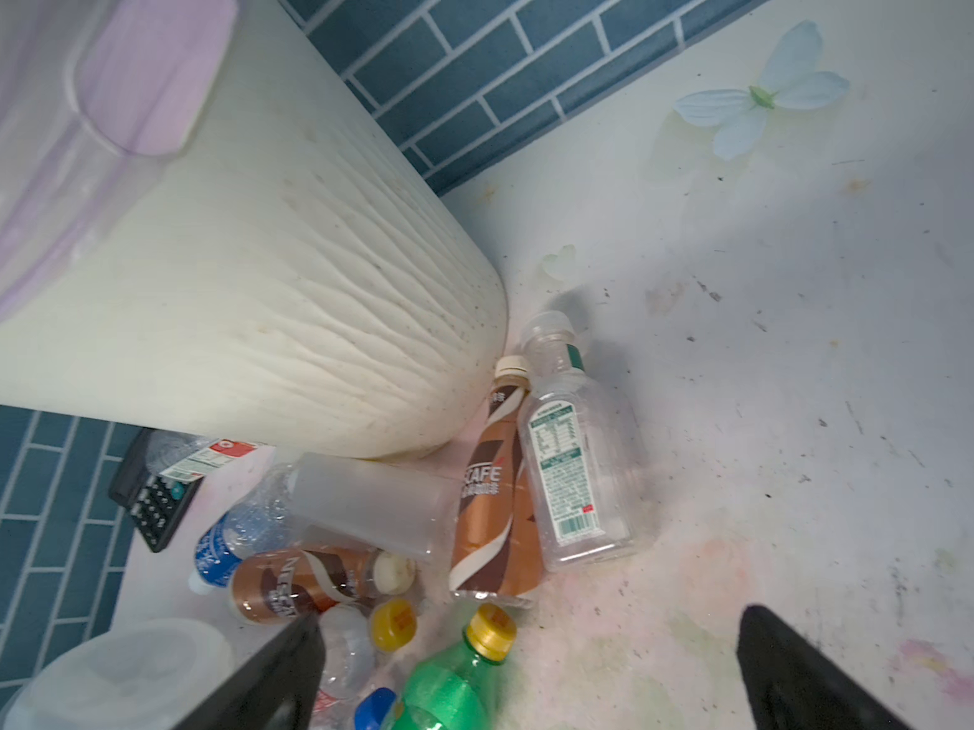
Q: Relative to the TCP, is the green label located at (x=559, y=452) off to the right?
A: yes
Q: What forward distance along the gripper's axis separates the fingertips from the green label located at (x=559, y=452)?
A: 14.8 cm
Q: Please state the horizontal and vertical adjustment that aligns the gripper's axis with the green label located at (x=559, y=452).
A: right: 2.3 cm, down: 5.7 cm
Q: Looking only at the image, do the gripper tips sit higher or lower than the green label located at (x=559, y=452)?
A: lower
